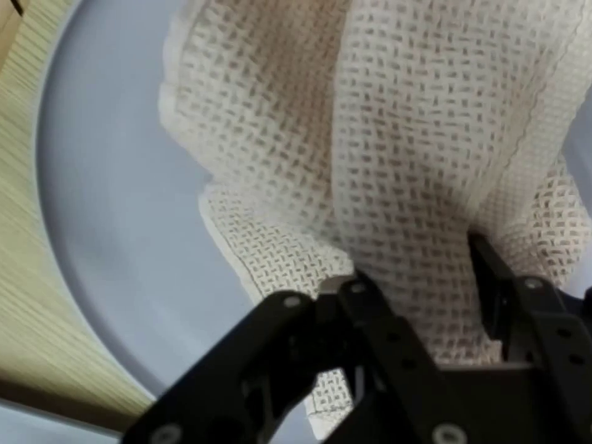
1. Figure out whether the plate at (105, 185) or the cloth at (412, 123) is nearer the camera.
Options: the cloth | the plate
the cloth
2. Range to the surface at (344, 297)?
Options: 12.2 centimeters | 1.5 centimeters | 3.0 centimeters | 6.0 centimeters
12.2 centimeters
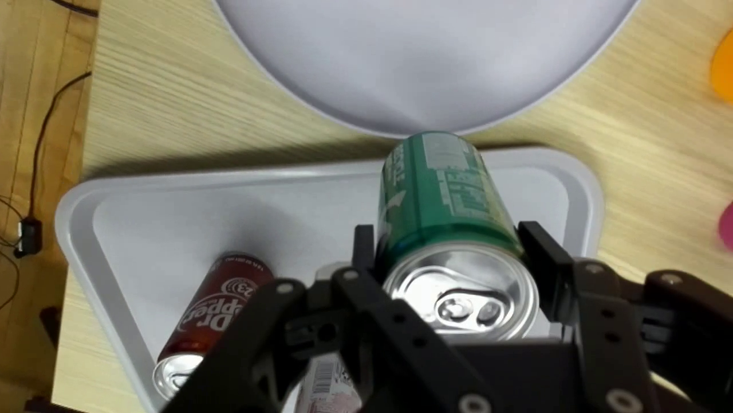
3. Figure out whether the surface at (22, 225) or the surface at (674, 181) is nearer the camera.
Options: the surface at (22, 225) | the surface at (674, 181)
the surface at (674, 181)
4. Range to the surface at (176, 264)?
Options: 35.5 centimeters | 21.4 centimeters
35.5 centimeters
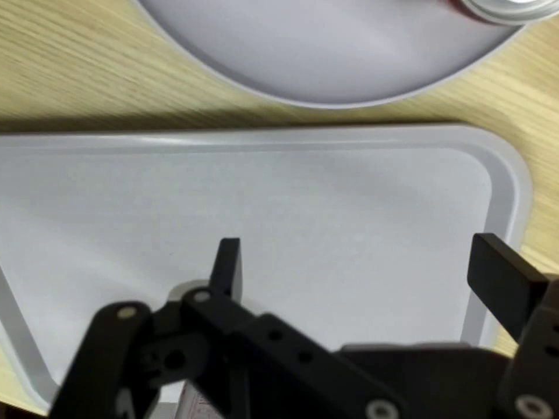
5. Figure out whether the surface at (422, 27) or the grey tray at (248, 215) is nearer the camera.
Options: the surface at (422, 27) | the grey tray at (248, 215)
the surface at (422, 27)
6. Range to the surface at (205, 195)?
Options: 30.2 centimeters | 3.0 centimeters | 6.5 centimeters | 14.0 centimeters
30.2 centimeters
